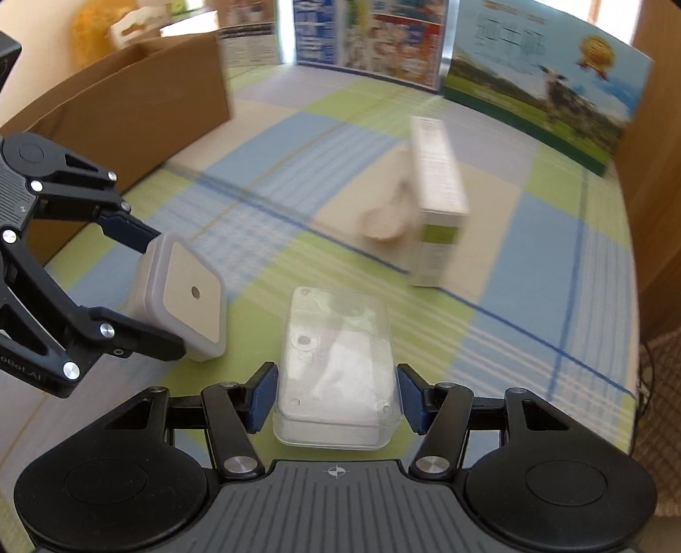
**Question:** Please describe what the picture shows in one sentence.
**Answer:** A black gripper holds a clear plastic container above a checked tablecloth, while another black gripper at the left holds a small pale square object and several boxes stand nearby.

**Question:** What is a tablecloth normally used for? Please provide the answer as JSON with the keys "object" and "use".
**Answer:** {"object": "tablecloth", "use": "covering and protecting the surface of a table"}

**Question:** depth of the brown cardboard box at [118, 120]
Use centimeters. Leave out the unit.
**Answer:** 25

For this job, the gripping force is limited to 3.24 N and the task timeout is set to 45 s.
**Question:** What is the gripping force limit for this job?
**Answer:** The gripping force limit for this job is 3.24 N.

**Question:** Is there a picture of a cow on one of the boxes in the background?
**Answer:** Yes, one of the boxes in the background bears a picture of a cow.

